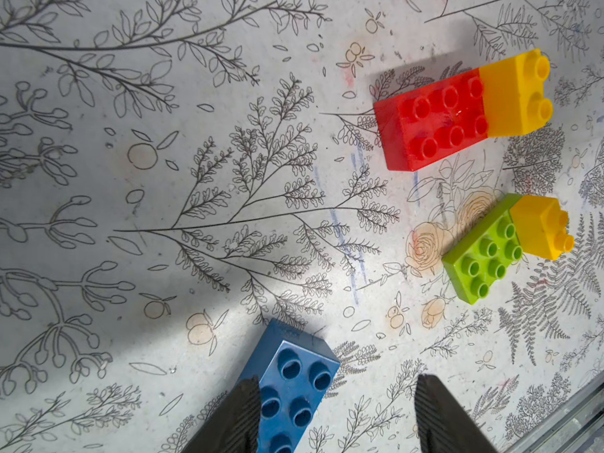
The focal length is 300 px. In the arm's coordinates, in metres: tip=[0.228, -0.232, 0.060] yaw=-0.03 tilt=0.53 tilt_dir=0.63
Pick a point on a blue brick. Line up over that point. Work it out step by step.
Blue brick: at (293, 393)
Where the gripper would land: (295, 329)
Error right in the picture ≈ -0.003 m
Error up in the picture ≈ -0.023 m
Picture right, in the arm's axes = (cos(yaw), sin(yaw)) = (cos(-0.03), sin(-0.03)) = (1.000, -0.030)
Picture up, in the arm's axes = (-sin(yaw), cos(yaw)) = (0.030, 1.000)
Move = error right × picture right + error up × picture up = -0.003 × (1.000, -0.030) + (-0.023) × (0.030, 1.000) = (-0.004, -0.023) m
Target = tip + move = (0.228, -0.232) + (-0.004, -0.023) = (0.224, -0.255) m
Length of the move = √((-0.004)² + (-0.023)²) = 0.023 m
Lined up before moving (within 0.02 m)? 0.023 ≥ 0.02, so no
